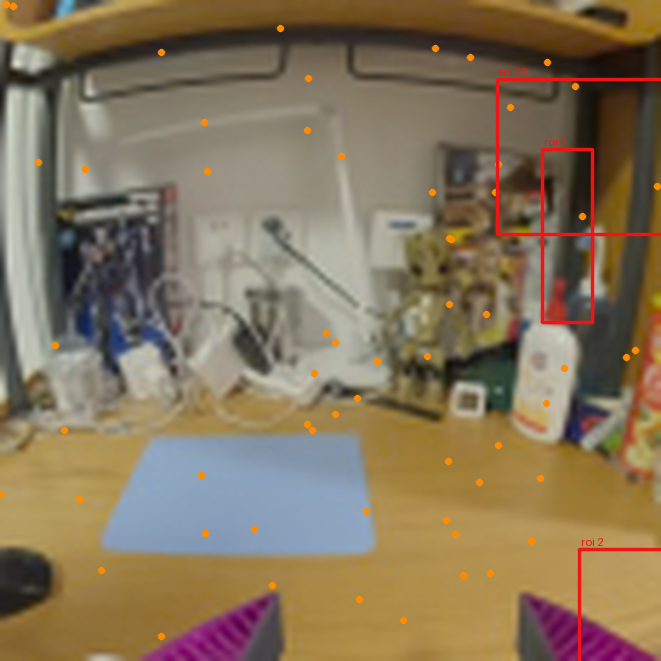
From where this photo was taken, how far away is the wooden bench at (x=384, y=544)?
Approximately 0.417 m.
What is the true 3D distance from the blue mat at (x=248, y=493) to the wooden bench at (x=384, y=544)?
approx 0.158 m
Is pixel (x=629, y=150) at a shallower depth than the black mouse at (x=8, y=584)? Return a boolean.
False
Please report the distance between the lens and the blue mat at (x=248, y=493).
I'd estimate 0.495 m.
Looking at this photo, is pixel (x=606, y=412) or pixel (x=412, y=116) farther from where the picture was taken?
Pixel (x=412, y=116) is the more distant one.
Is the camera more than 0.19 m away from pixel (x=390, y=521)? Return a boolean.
True
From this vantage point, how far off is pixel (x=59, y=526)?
Approximately 0.434 m.
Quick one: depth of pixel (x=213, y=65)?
Looks like 0.707 m.
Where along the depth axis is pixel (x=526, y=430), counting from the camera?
Estimated at 0.594 m.
